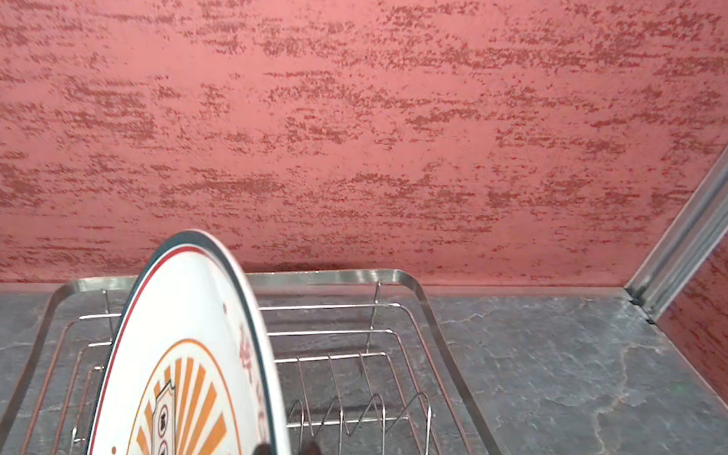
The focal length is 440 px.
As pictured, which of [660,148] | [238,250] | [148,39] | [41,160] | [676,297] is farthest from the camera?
[676,297]

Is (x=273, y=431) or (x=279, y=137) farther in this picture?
(x=279, y=137)

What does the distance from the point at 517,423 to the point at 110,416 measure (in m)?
0.375

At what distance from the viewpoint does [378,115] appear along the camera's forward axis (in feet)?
1.413

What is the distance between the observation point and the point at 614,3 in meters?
0.424

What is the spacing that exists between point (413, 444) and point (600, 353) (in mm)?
251

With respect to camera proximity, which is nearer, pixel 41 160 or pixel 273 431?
pixel 273 431

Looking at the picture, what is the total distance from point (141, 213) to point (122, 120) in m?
0.102

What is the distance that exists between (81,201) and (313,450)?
1.431 ft

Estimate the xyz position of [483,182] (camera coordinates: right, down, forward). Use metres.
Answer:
(0.122, -0.046, 0.511)

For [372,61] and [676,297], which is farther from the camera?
[676,297]

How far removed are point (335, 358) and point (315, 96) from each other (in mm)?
244

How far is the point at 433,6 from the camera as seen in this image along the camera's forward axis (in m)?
0.383

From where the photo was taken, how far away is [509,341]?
0.525 m

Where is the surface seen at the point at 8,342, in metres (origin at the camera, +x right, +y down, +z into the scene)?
(-0.354, 0.108, 0.383)

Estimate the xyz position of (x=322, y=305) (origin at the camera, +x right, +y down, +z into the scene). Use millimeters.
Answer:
(-50, 80, 489)

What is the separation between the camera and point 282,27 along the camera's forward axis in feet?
1.183

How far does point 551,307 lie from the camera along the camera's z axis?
22.83 inches

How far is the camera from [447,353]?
0.351m

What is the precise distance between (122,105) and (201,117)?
0.071 metres

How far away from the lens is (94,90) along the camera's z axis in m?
0.351

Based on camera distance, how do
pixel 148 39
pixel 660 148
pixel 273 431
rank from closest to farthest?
pixel 273 431 < pixel 148 39 < pixel 660 148

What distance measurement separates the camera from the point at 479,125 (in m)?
0.465
